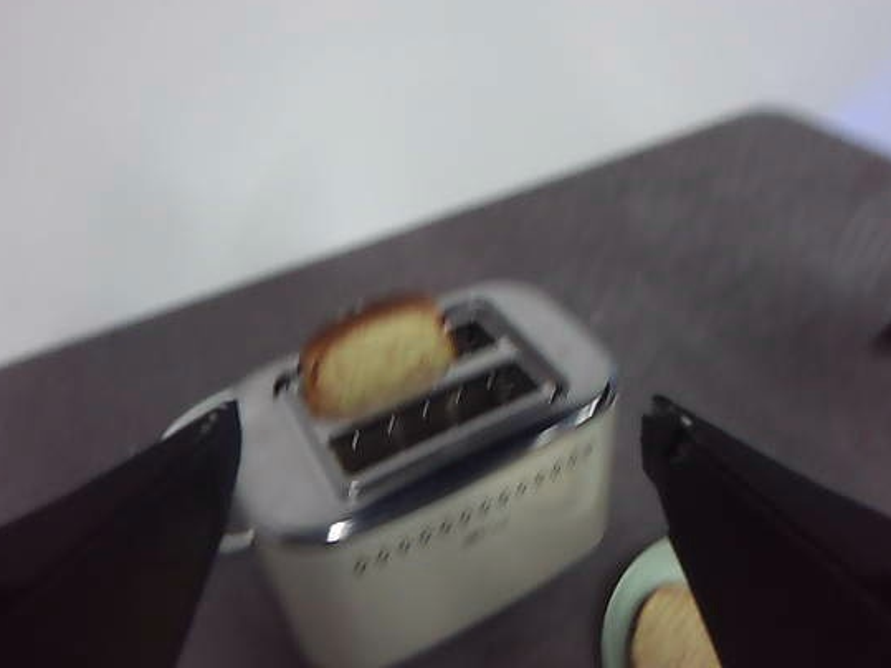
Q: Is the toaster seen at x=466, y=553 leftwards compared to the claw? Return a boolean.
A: False
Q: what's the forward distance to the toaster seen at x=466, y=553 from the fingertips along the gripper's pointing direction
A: About 0.269 m.
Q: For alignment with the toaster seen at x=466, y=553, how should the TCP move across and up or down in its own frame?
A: 0.015 m to the right and 0.262 m down.
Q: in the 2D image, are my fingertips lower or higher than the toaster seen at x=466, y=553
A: Higher.
